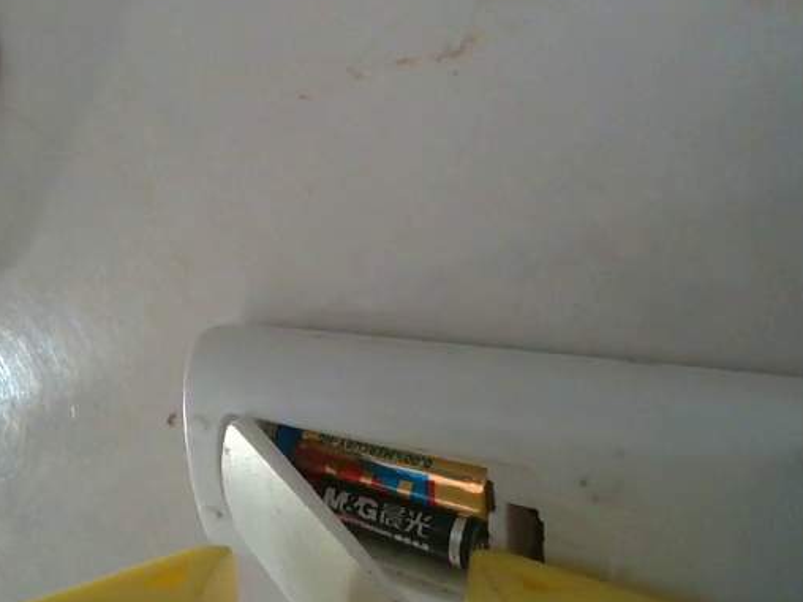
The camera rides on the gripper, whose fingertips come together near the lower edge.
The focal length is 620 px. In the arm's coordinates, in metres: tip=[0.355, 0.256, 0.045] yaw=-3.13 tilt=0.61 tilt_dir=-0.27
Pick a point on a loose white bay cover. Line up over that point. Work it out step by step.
Loose white bay cover: at (315, 577)
Going straight down, the gripper lands at: (351, 576)
Error right in the picture: about -0.006 m
Error up in the picture: about -0.002 m
Picture right, in the arm's axes = (cos(yaw), sin(yaw)) = (cos(-3.13), sin(-3.13)) = (-1.000, -0.012)
Picture up, in the arm's axes = (-sin(yaw), cos(yaw)) = (0.012, -1.000)
Move = error right * picture right + error up * picture up = -0.006 * (-1.000, -0.012) + (-0.002) * (0.012, -1.000) = (0.006, 0.002) m
Target = tip + move = (0.355, 0.256) + (0.006, 0.002) = (0.361, 0.258) m
Distance to move = sqrt(0.006^2 + 0.002^2) = 0.006 m
Lined up to begin with (within 0.02 m)? 0.006 < 0.02, so yes
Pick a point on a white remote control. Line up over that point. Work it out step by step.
White remote control: at (503, 403)
Going straight down, the gripper lands at: (351, 576)
Error right in the picture: about 0.017 m
Error up in the picture: about 0.028 m
Picture right, in the arm's axes = (cos(yaw), sin(yaw)) = (cos(-3.13), sin(-3.13)) = (-1.000, -0.012)
Picture up, in the arm's axes = (-sin(yaw), cos(yaw)) = (0.012, -1.000)
Move = error right * picture right + error up * picture up = 0.017 * (-1.000, -0.012) + 0.028 * (0.012, -1.000) = (-0.017, -0.028) m
Target = tip + move = (0.355, 0.256) + (-0.017, -0.028) = (0.338, 0.228) m
Distance to move = sqrt((-0.017)^2 + (-0.028)^2) = 0.033 m
Lined up to begin with (within 0.02 m)? 0.033 >= 0.02, so no
